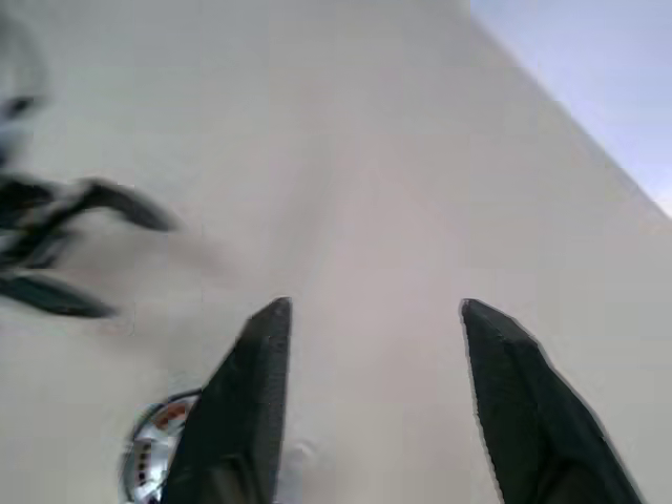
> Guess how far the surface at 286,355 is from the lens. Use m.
Looks like 0.095 m.
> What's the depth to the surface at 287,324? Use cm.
About 10.0 cm.
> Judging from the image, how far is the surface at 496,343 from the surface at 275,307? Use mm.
Best guess: 47 mm.
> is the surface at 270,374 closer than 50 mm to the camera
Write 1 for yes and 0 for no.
0
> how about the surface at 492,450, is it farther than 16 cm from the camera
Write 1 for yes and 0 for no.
0
